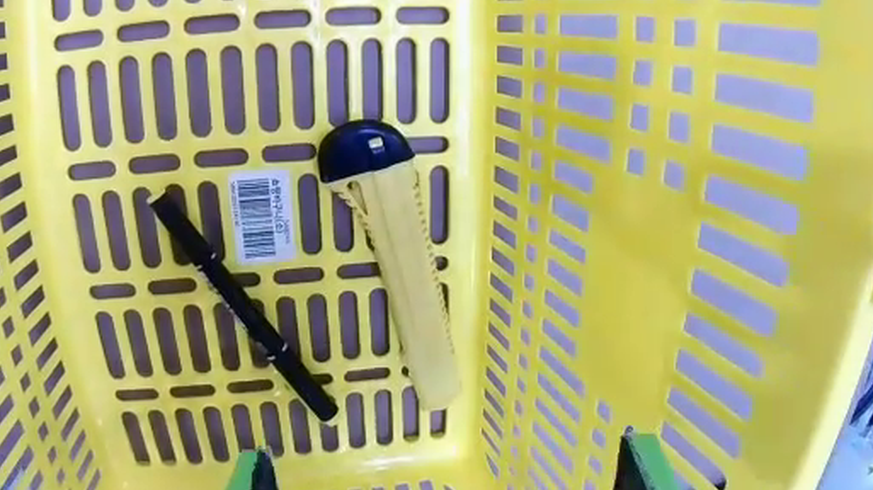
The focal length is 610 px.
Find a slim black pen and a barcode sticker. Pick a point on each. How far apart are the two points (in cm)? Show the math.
Slim black pen: at (286, 363), depth: about 26.7 cm
Barcode sticker: at (264, 228), depth: about 24.9 cm
Difference across the image: about 5.8 cm
Depth difference = 26.7 - 24.9 = 1.8 cm
Distance = sqrt(difference across the image^2 + depth difference^2) = sqrt(5.8^2 + 1.8^2) = 6.1 cm
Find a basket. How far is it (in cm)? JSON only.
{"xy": [669, 75], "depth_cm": 14.5}
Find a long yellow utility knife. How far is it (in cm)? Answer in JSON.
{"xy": [366, 160], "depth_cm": 23.2}
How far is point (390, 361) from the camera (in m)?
0.291
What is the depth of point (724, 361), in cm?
14.3
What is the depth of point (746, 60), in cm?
12.0
